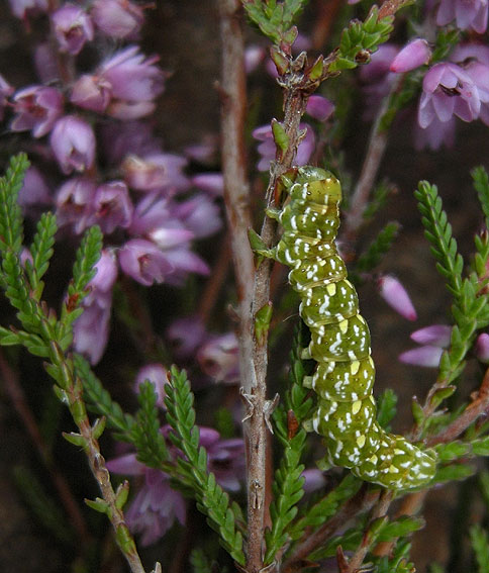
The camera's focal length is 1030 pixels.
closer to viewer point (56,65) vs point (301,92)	Point (301,92).
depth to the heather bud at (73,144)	80 millimetres.
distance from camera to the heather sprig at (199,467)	68 millimetres.
